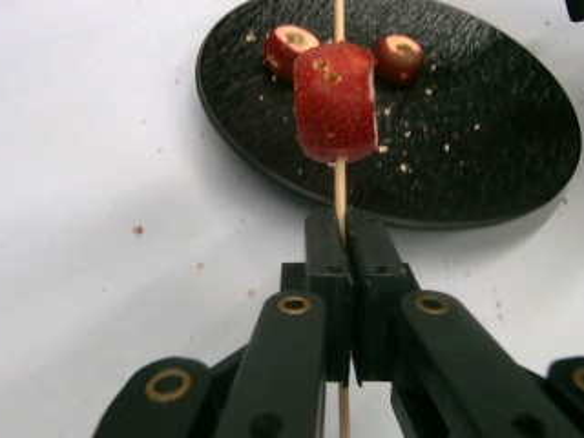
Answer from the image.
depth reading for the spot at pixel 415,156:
8 inches
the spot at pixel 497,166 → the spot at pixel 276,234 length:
5 inches
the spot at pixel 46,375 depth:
5 inches
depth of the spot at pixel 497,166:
8 inches
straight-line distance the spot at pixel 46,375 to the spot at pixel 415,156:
7 inches
